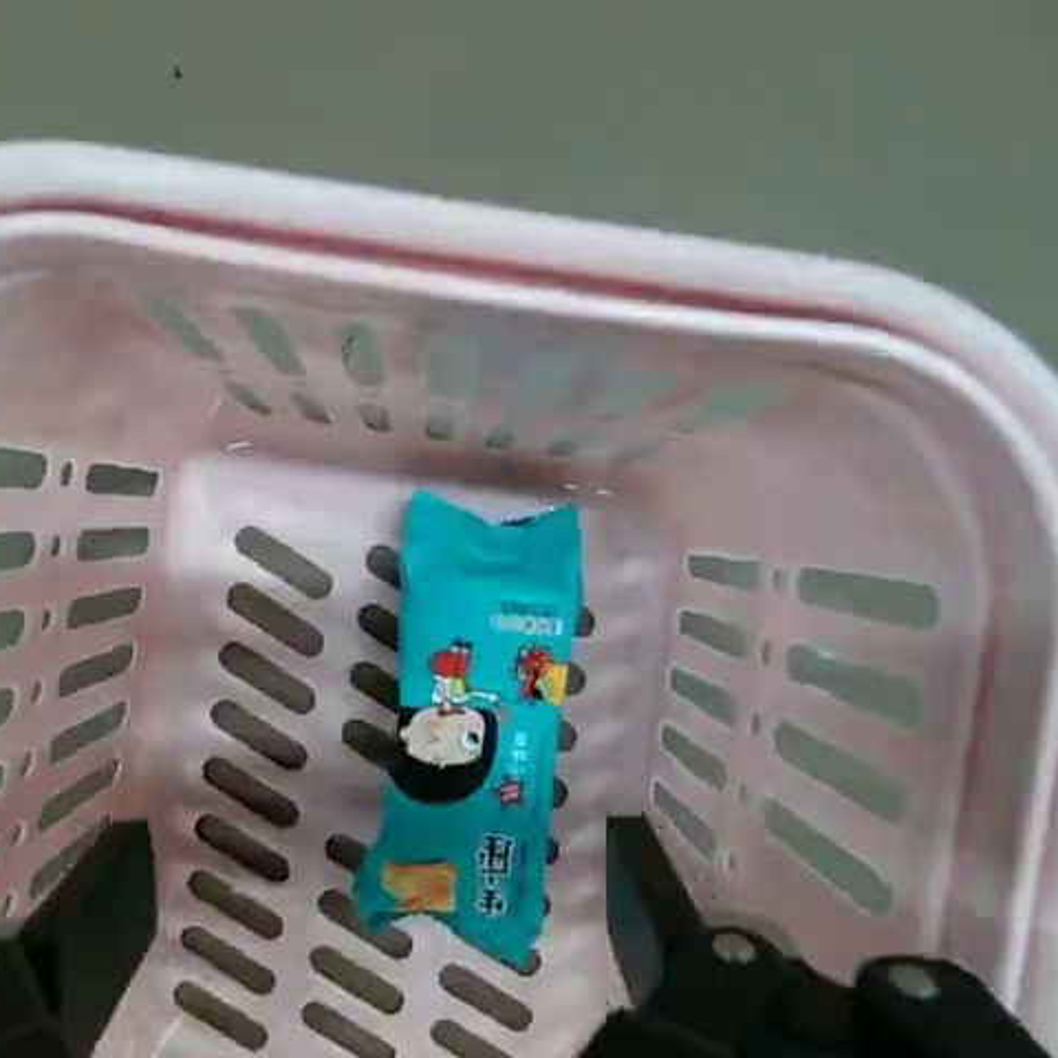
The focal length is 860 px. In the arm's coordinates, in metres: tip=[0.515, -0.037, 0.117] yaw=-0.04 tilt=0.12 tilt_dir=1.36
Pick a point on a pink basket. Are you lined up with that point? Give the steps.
Pink basket: at (990, 375)
Where the gripper would land: (397, 734)
Error right in the image ≈ 0.084 m
Error up in the image ≈ 0.075 m
Image right, in the arm's axes = (cos(yaw), sin(yaw)) = (cos(-0.04), sin(-0.04)) = (0.999, -0.040)
Image up, in the arm's axes = (-sin(yaw), cos(yaw)) = (0.040, 0.999)
Move = error right × image right + error up × image up = 0.084 × (0.999, -0.040) + 0.075 × (0.040, 0.999) = (0.087, 0.072) m
New position = tip + move = (0.515, -0.037) + (0.087, 0.072) = (0.602, 0.035) m
Length of the move = √(0.087² + 0.072²) = 0.113 m
Lined up (within 0.02 m)? 0.113 ≥ 0.02, so no
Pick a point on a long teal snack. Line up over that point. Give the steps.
Long teal snack: at (479, 728)
Where the gripper would land: (397, 734)
Error right in the image ≈ 0.022 m
Error up in the image ≈ 0.002 m
Image right, in the arm's axes = (cos(yaw), sin(yaw)) = (cos(-0.04), sin(-0.04)) = (0.999, -0.040)
Image up, in the arm's axes = (-sin(yaw), cos(yaw)) = (0.040, 0.999)
Move = error right × image right + error up × image up = 0.022 × (0.999, -0.040) + 0.002 × (0.040, 0.999) = (0.022, 0.001) m
New position = tip + move = (0.515, -0.037) + (0.022, 0.001) = (0.537, -0.036) m
Length of the move = √(0.022² + 0.001²) = 0.022 m
Lined up to begin with (within 0.02 m)? 0.022 ≥ 0.02, so no
